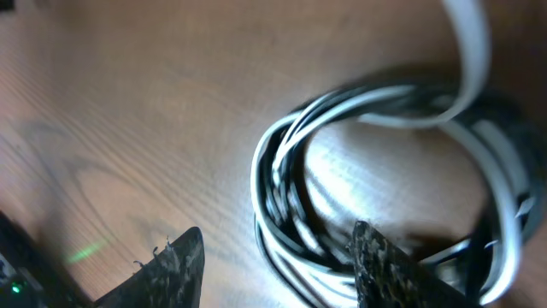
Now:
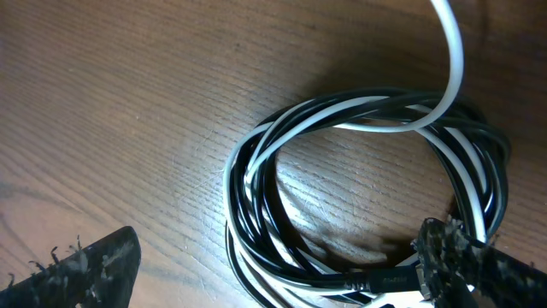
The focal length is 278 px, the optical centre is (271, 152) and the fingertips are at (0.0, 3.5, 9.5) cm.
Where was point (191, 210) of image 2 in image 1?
[228, 190]
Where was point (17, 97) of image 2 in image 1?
[90, 81]
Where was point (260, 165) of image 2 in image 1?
[287, 153]
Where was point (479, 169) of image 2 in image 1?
[514, 169]
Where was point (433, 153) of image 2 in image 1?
[465, 150]
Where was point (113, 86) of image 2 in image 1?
[165, 76]
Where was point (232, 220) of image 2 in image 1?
[260, 204]
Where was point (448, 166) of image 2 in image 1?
[478, 164]
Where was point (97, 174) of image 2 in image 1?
[151, 153]
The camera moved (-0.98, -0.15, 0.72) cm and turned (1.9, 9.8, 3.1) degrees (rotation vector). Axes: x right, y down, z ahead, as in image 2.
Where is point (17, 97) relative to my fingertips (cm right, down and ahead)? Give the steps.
Same point in image 1: (90, 81)
Lens distortion: small
Without the rotation = (90, 81) rotated by (-1.9, -9.8, -3.1) degrees = (11, 94)
Shift in x = 11 − 17 = -6 px, too small to triangulate
Depth ≈ 19.5 cm
Right of the camera ≈ -18.0 cm
Down from the camera ≈ -4.0 cm
From the fingertips = (right, down, depth) − fingertips = (-18.0, -4.0, 19.5) − (0.0, 3.5, 9.5) = (-18.0, -7.5, 10.0) cm
Between the fingers? no
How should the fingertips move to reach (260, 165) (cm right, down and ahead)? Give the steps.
Same point in image 1: (287, 153)
Lens distortion: small
Without the rotation = (287, 153) rotated by (-1.9, -9.8, -3.1) degrees = (240, 163)
Shift in x = 240 − 260 = -20 px
Pixels from centre = 240 − 271 = -31 px
Depth = (focal length × move right − pixels from centre × move ahead) ÷ shift = (278 × (-0.98) − (-31) × 0.72) ÷ (-20) = (-272.44 − (-22.32)) ÷ (-20) = -250.12 ÷ (-20) = 12.5 cm
Right of the camera = (x − centre x) × depth ÷ focal length = (260 − 271) × 12.5 ÷ 278 = -0.5 cm
Down from the camera = (y − centre y) × depth ÷ focal length = (165 − 152) × 12.5 ÷ 278 = 0.6 cm
From the fingertips = (right, down, depth) − fingertips = (-0.5, 0.6, 12.5) − (0.0, 3.5, 9.5) = (-0.5, -2.9, 3.0) cm
Between the fingers? no
